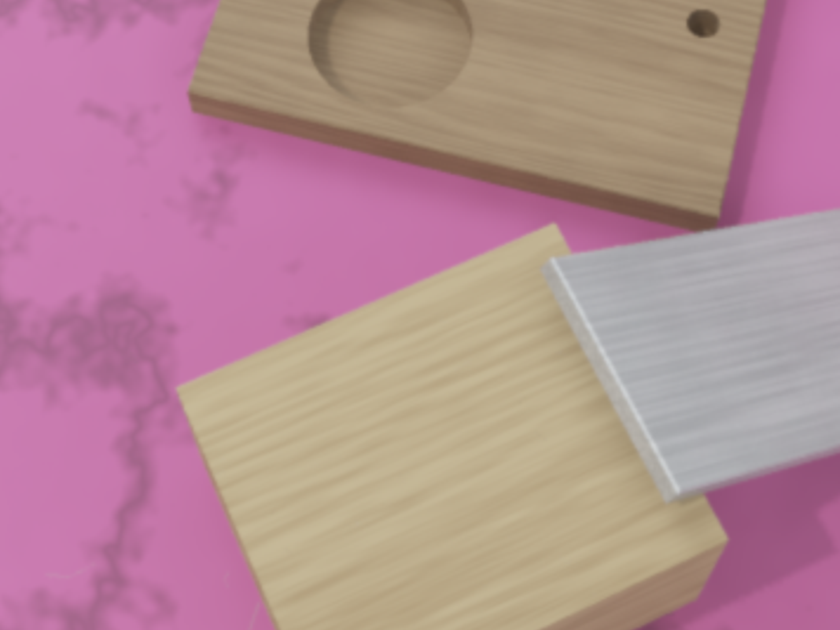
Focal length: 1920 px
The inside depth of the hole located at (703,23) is 1.0 centimeters.
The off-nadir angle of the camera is 21°.
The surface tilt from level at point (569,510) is 0°.
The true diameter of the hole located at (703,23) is 0.9 centimeters.
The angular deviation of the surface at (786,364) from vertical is 58°.
